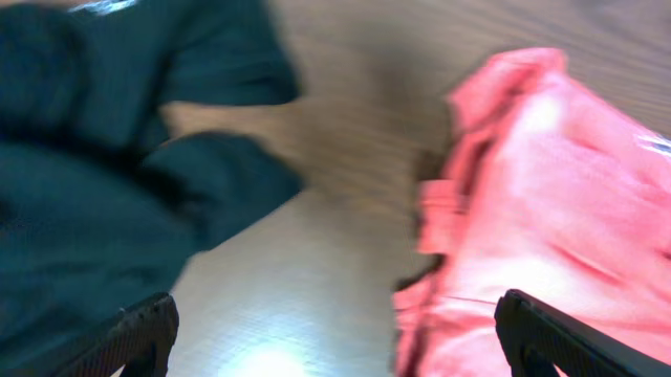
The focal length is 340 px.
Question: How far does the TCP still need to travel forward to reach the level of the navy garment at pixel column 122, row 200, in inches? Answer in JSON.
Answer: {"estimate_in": 5.2}

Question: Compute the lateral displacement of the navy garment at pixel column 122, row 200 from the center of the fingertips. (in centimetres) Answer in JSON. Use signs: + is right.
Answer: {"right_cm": -14.7}

